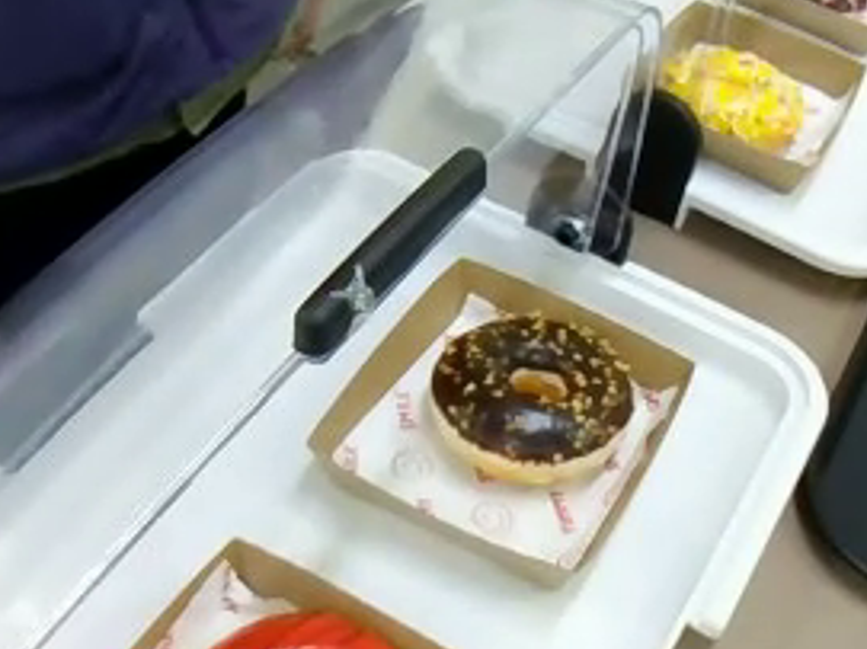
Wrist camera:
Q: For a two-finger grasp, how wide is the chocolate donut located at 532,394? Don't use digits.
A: Nine centimetres
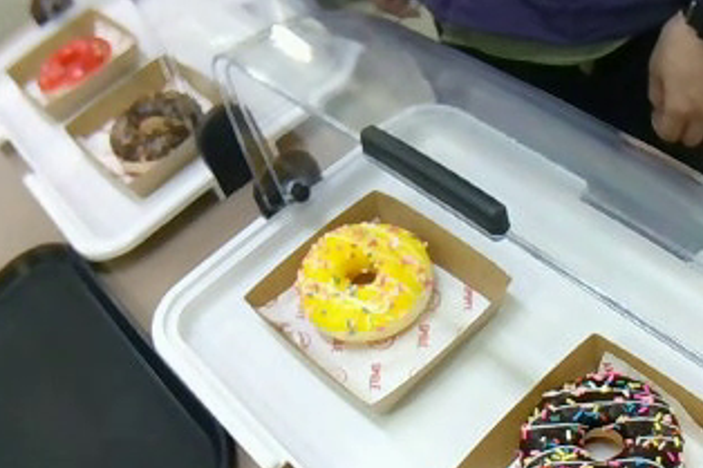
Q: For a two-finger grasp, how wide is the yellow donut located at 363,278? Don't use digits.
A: Nine centimetres
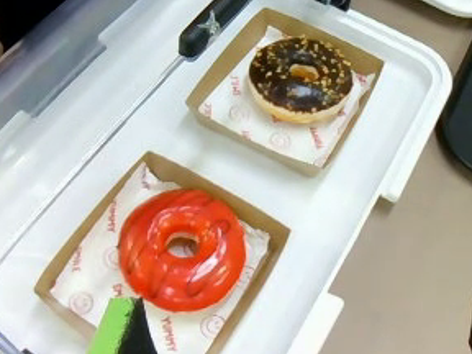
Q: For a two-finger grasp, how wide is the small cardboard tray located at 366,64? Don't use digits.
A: Fourteen centimetres
